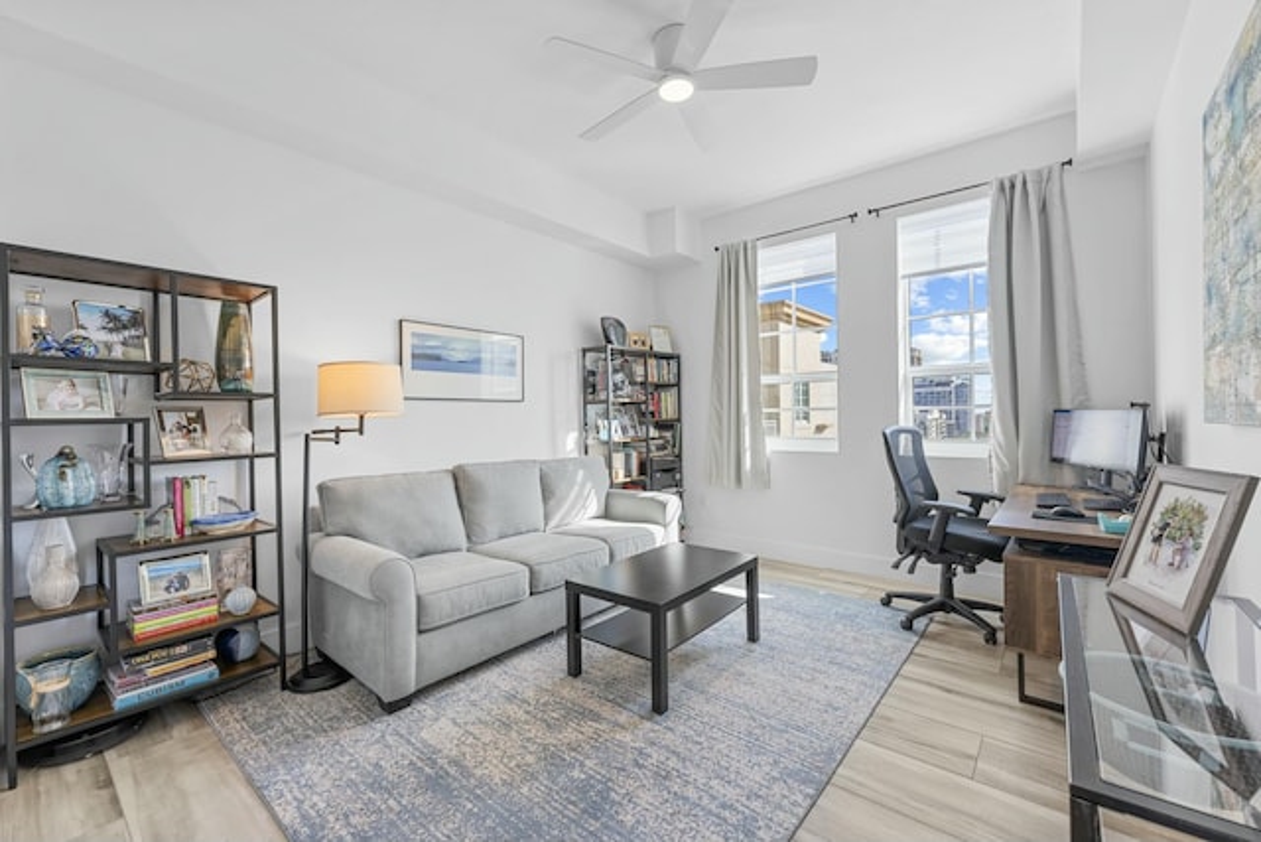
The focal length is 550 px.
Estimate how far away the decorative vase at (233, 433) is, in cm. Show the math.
Opposite edges: (235, 411), (235, 454)
True size ≈ 18.6 cm
Size in the image = 454 − 411 = 43 px
Distance from the camera = focal length × true size / size in the image = 550 × 18.6 / 43 = 237.9 cm
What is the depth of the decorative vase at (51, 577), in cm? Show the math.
Opposite edges: (54, 543), (54, 610)
True size ≈ 23.5 cm
Size in the image = 610 − 543 = 67 px
Distance from the camera = focal length × true size / size in the image = 550 × 23.5 / 67 = 192.9 cm
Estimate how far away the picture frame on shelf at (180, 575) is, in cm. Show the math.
Opposite edges: (138, 584), (212, 572)
True size ≈ 29.7 cm
Size in the image = √((212 − 138)² + (584 − 572)²) = 75 px
Distance from the camera = focal length × true size / size in the image = 550 × 29.7 / 75 = 217.8 cm
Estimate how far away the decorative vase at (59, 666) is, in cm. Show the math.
Opposite edges: (16, 681), (99, 681)
True size ≈ 30.1 cm
Size in the image = 99 − 16 = 83 px
Distance from the camera = focal length × true size / size in the image = 550 × 30.1 / 83 = 199.5 cm
